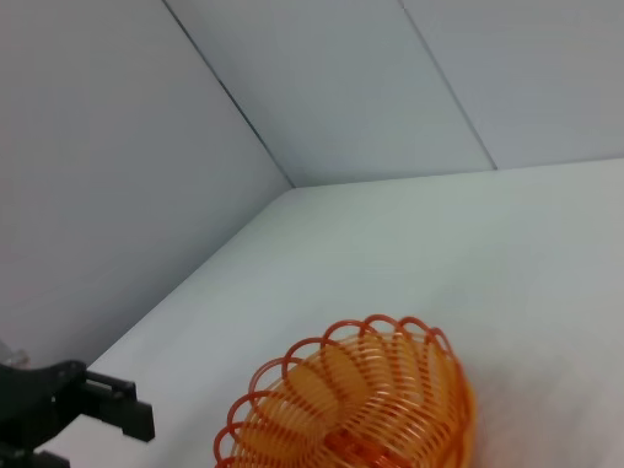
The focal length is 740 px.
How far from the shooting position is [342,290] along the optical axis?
2.091 ft

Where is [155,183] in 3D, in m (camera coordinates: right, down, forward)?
(-0.195, -0.063, 0.933)

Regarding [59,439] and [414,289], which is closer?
[414,289]

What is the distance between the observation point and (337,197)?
853 millimetres

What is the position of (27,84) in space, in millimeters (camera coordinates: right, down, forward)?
(-320, -169, 855)

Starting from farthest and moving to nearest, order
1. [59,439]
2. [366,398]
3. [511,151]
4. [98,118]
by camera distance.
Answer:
[98,118] > [59,439] > [511,151] > [366,398]

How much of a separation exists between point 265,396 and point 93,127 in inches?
20.83

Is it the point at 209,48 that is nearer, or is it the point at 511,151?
the point at 511,151

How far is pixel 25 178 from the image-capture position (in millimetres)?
865

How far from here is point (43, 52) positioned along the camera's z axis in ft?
2.819

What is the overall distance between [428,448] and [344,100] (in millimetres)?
443

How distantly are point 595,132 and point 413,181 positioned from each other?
0.785ft

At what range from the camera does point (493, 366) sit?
435 mm

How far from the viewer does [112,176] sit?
909 millimetres

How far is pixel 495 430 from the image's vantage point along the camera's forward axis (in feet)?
1.283

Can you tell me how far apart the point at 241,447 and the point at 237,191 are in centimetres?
56.9

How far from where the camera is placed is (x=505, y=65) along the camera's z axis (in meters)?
0.557

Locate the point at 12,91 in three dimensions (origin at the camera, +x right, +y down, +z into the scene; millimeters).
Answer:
(-334, -160, 848)

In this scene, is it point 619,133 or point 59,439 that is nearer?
point 619,133

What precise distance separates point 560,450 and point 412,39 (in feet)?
1.223

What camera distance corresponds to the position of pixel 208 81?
95.0 cm

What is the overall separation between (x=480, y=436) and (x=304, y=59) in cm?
47.6

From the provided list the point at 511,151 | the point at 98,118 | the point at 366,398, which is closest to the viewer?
the point at 366,398
